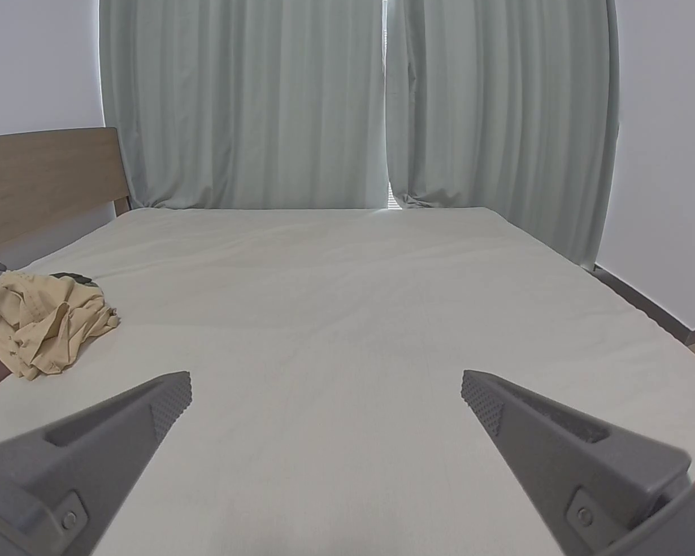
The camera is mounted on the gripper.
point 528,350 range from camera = 507 millimetres
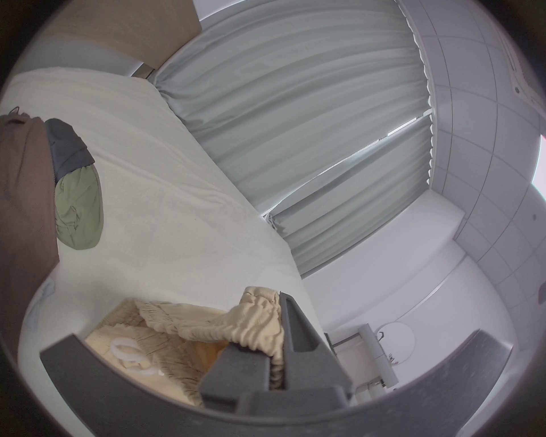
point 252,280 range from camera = 555 millimetres
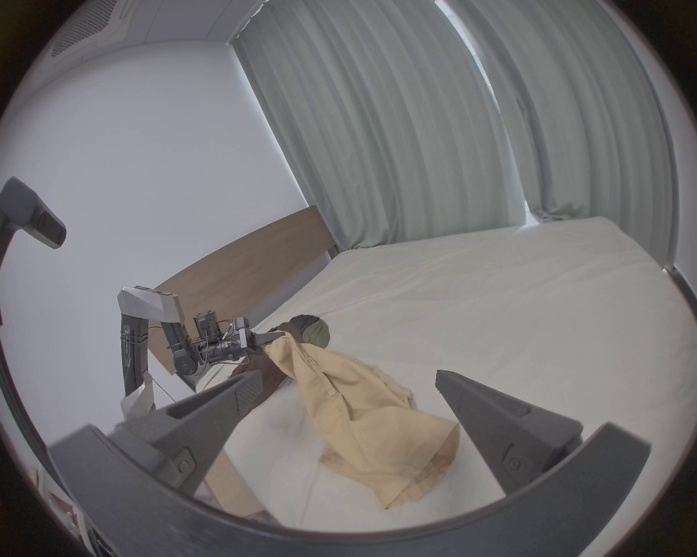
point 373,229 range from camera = 1415 millimetres
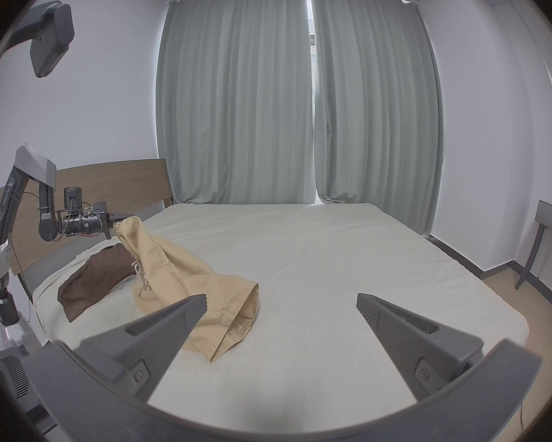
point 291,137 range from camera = 1260 millimetres
